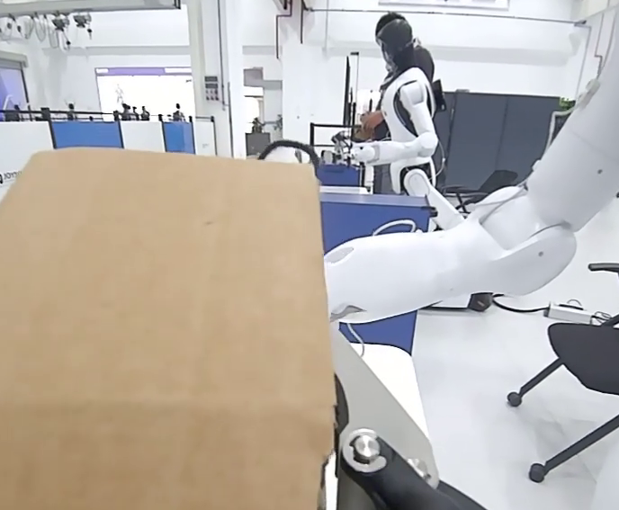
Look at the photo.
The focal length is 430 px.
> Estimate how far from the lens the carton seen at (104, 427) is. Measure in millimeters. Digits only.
60
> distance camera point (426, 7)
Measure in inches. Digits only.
288.9
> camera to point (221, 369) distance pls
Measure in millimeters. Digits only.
69
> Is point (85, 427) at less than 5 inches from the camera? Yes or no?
yes
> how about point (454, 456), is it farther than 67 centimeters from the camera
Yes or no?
yes
